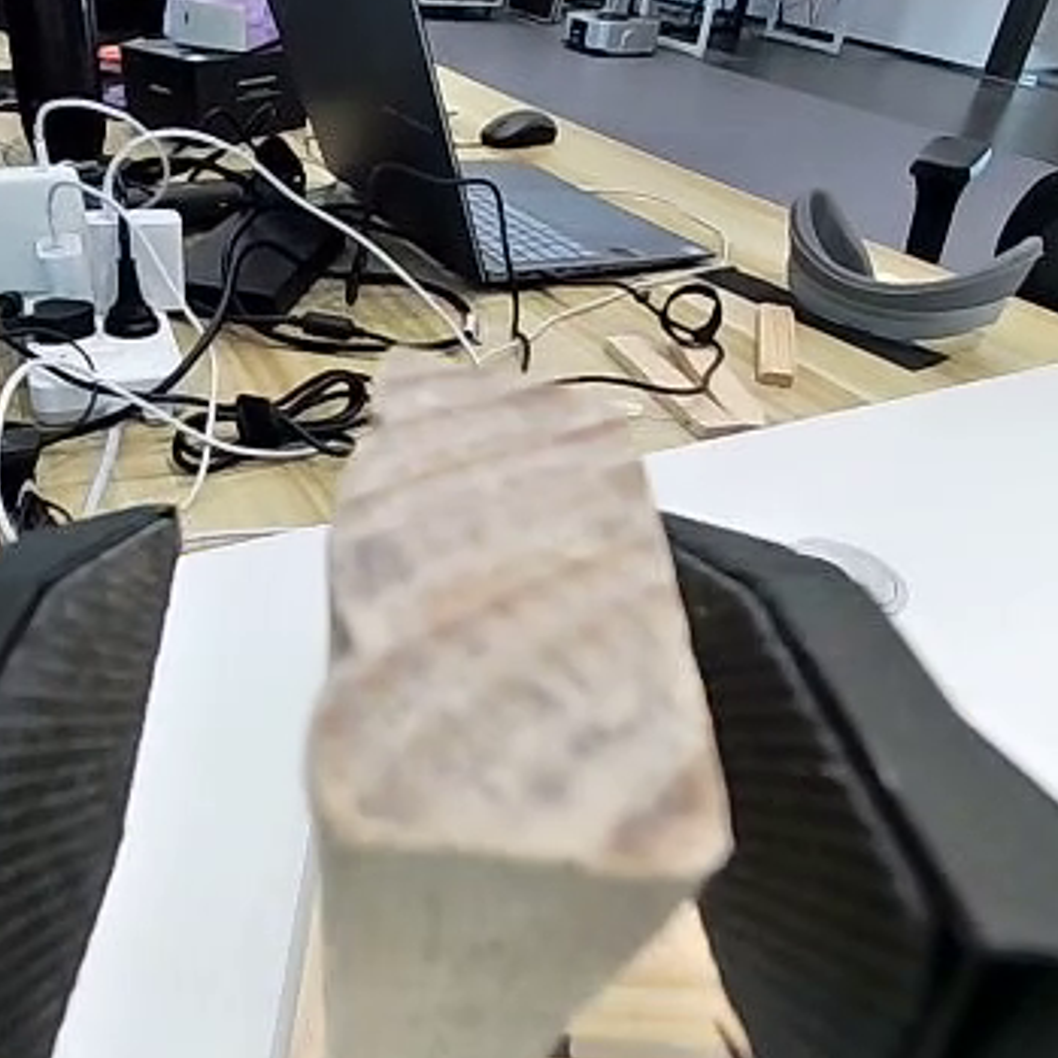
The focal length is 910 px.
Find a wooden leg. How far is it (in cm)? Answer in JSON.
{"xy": [513, 765], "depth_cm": 6.5}
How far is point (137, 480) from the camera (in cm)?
50.3
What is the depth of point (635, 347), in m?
0.69
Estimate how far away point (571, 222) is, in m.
0.87
